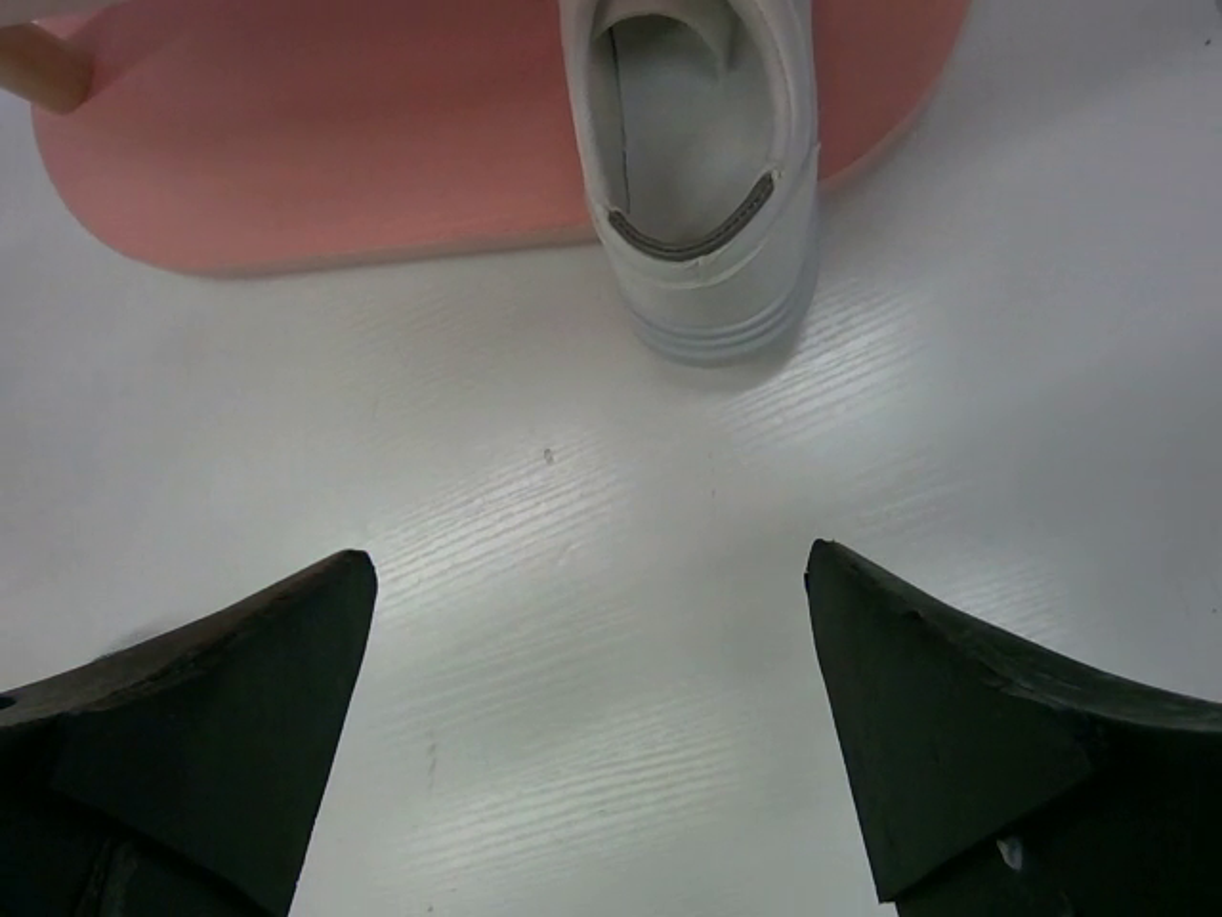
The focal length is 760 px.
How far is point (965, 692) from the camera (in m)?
0.083
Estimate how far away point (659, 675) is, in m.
0.296
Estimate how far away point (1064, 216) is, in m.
0.267
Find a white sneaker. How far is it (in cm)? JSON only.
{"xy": [690, 90], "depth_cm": 23.5}
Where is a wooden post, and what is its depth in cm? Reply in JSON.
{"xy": [44, 67], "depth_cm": 30.7}
